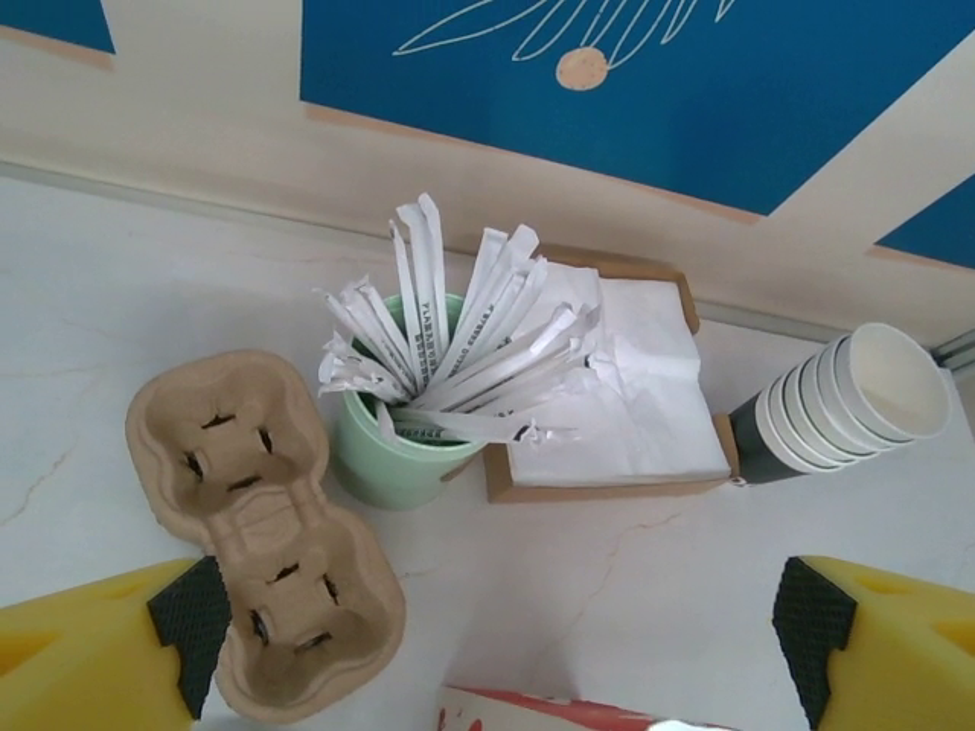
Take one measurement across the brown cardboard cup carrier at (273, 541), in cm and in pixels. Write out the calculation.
True size ≈ 21.3 cm
Edges: (203, 358), (334, 702)
Size in the image = sqrt((334 - 203)^2 + (702 - 358)^2) = 368 px
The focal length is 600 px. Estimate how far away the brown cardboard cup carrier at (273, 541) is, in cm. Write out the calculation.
Depth = focal length * true size / size in the image = 600 * 21.3 / 368 = 34.7 cm
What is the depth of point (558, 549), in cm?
49.0
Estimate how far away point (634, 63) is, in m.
0.411
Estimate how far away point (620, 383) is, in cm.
52.7
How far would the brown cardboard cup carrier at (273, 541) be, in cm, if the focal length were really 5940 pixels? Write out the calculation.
Depth = focal length * true size / size in the image = 5940 * 21.3 / 368 = 343.8 cm
